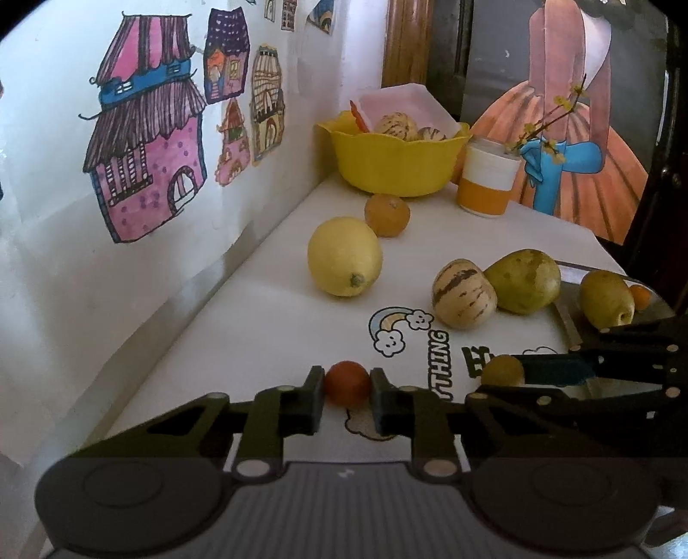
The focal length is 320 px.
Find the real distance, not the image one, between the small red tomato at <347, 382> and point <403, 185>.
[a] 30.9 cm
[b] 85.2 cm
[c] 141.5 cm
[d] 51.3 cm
a
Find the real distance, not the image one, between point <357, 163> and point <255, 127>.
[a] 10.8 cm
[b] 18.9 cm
b
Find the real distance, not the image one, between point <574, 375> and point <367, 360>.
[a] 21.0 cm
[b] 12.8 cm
b
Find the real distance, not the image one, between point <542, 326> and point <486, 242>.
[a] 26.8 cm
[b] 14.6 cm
b
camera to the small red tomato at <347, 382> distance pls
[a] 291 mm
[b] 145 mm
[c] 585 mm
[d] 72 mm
b
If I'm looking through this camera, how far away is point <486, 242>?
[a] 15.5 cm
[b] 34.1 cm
b
